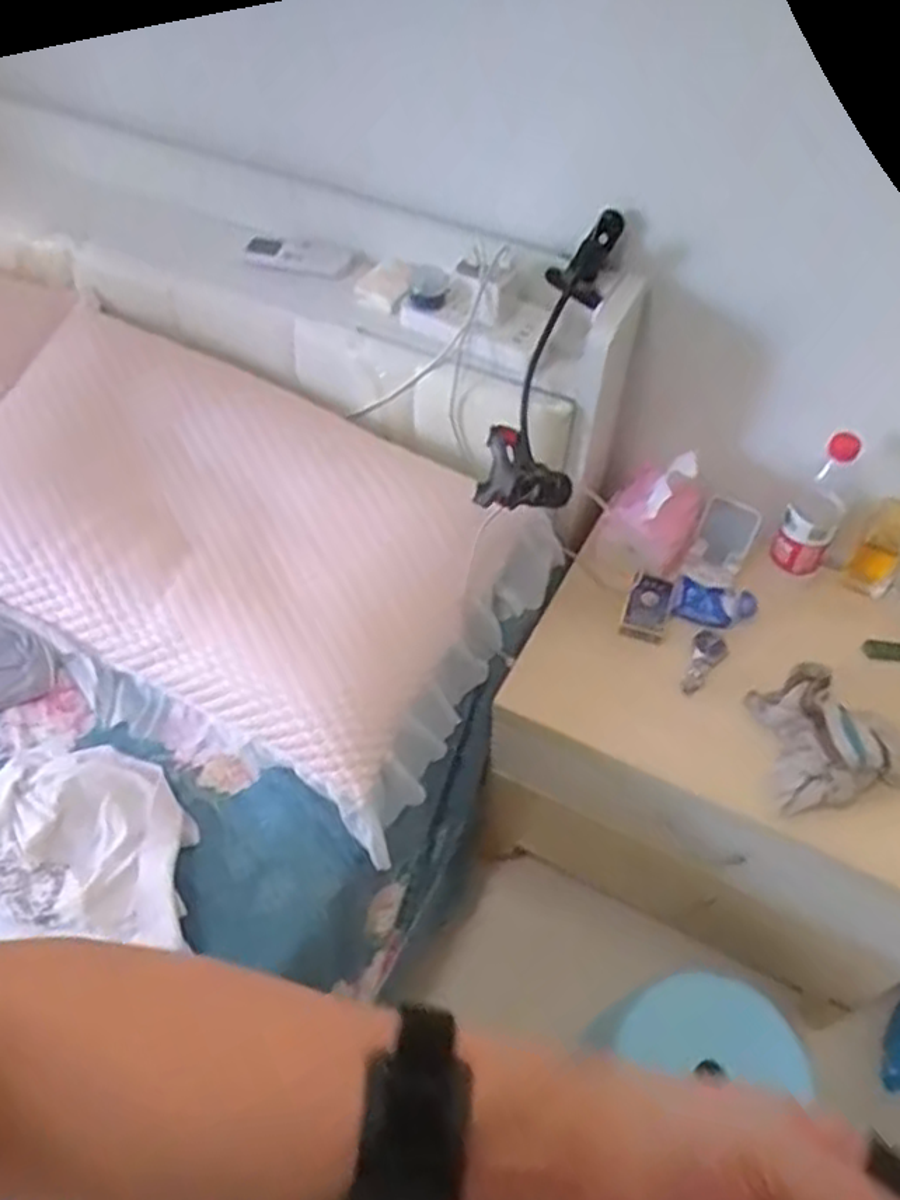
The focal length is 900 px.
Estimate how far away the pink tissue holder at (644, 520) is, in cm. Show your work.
Edge pixels: (680, 455), (625, 590)
True size ≈ 18.8 cm
Size in the image = √((680 - 625)² + (590 - 455)²) = 146 px
Distance from the camera = focal length × true size / size in the image = 900 × 18.8 / 146 = 115.9 cm
